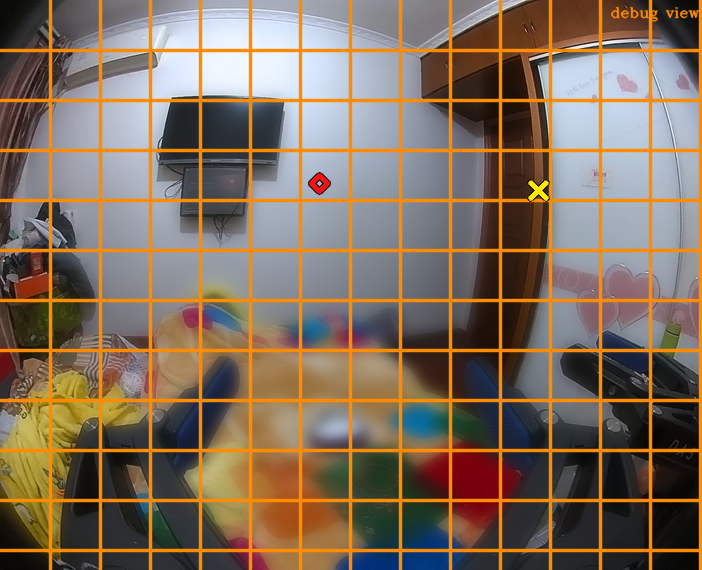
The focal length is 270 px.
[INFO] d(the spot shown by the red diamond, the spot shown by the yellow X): 1269 mm
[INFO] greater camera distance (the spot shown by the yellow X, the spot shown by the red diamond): the spot shown by the red diamond
